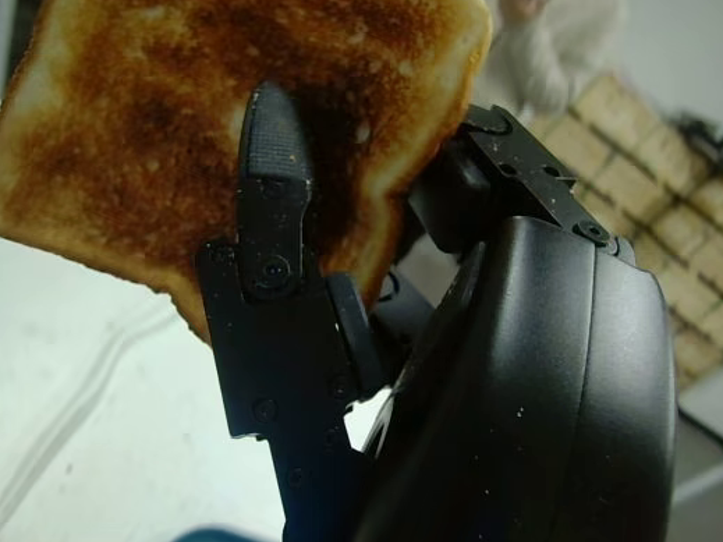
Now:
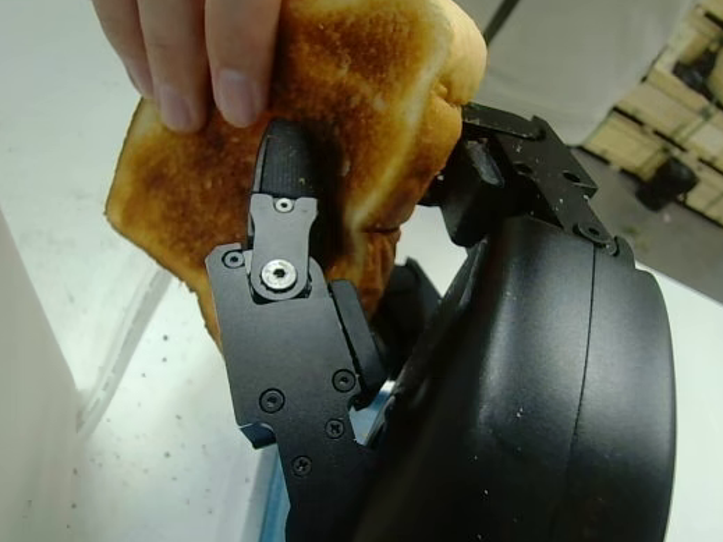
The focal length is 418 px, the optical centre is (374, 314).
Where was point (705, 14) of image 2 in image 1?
[620, 209]
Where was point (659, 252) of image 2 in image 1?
hidden
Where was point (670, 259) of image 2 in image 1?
hidden
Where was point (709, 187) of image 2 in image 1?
hidden
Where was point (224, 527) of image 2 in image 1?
out of view
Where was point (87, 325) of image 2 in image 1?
[5, 449]
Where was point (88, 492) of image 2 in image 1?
out of view
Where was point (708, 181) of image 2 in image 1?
hidden
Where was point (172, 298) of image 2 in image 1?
[88, 431]
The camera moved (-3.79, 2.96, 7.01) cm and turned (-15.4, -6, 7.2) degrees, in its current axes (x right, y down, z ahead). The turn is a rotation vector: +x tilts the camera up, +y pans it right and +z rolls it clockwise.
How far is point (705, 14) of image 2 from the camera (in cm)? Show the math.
Same point in image 1: (620, 209)
Lens distortion: too large to triangulate
Depth ≈ 197.8 cm
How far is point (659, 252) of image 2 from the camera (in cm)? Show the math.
Same point in image 1: hidden, so can't triangulate
Depth ≈ 209.5 cm
